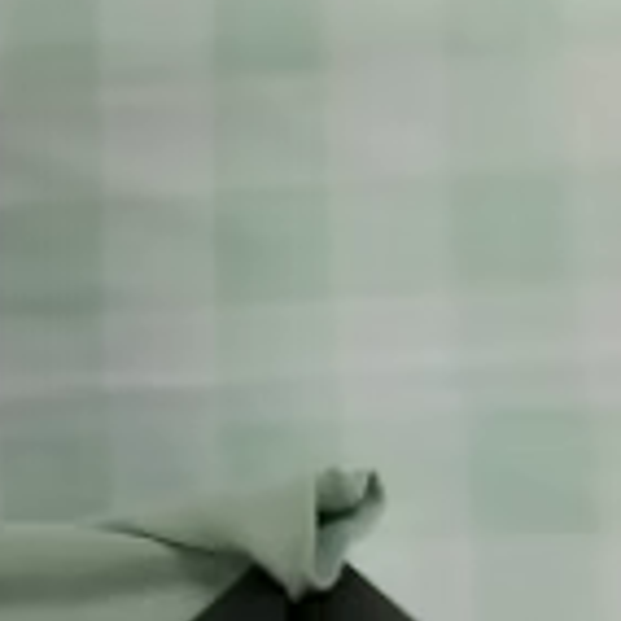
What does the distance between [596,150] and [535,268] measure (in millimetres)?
45

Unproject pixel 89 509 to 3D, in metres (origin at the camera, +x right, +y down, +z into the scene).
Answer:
(-0.076, 0.069, 0.341)

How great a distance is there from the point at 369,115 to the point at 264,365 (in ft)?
0.31

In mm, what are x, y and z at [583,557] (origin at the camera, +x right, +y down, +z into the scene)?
(89, 80, 323)

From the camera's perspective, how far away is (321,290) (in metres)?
0.35

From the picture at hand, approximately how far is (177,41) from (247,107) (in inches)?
1.41

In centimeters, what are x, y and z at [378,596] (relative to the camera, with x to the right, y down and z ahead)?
(1.1, 4.7, 16.2)

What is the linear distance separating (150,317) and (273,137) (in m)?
0.08

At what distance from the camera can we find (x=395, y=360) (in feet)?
1.11

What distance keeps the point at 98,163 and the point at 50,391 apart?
0.08 metres

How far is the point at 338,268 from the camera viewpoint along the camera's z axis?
0.35m

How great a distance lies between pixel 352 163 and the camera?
35.3 centimetres

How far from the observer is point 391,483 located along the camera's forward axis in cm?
33.3

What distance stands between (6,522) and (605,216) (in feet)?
0.76

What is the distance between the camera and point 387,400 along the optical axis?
33.8 cm

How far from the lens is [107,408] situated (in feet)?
1.14

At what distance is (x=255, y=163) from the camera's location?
1.168ft

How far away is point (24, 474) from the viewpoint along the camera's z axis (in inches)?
13.60
